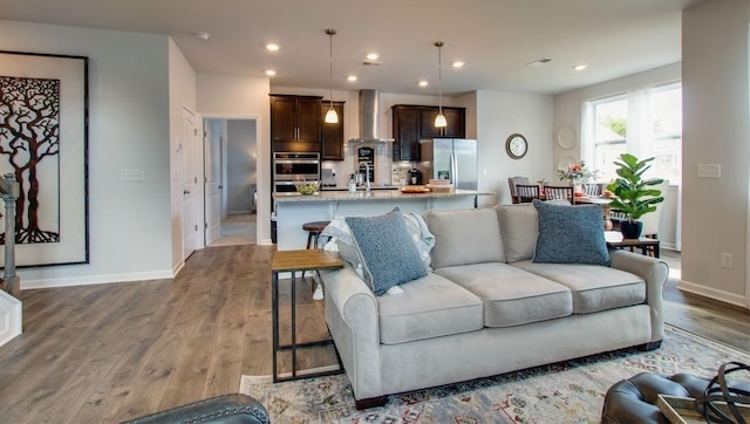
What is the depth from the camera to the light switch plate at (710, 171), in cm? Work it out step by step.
Opposite edges: (697, 170), (721, 171)
True size across the view ≈ 21.3 cm
Size in the image = √((721 - 697)² + (171 - 170)²) = 24 px
Focal length ≈ 400 px
Depth = focal length · true size / size in the image = 400 · 21.3 / 24 = 355.0 cm
